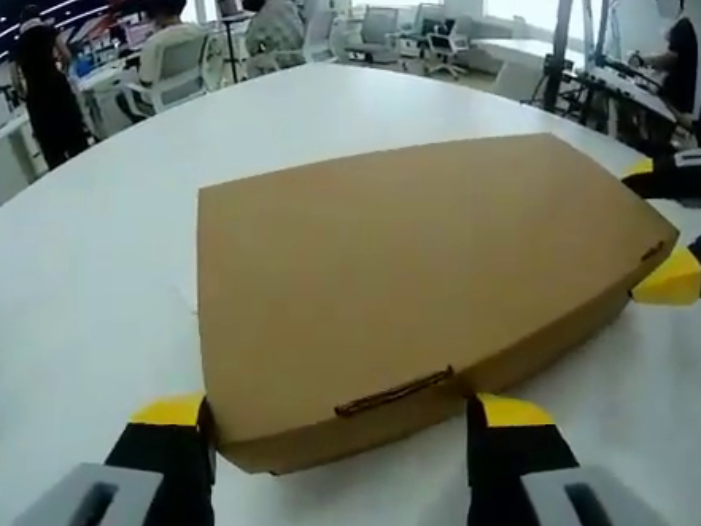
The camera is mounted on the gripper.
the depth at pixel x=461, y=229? 15.4 cm
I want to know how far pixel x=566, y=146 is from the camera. 22.9 cm
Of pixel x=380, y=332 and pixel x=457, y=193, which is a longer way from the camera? pixel x=457, y=193
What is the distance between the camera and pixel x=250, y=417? 9.4 cm
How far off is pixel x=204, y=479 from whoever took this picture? 7.3 cm
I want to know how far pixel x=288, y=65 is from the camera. 240.1 cm
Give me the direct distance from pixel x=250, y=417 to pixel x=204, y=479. 2.6 cm
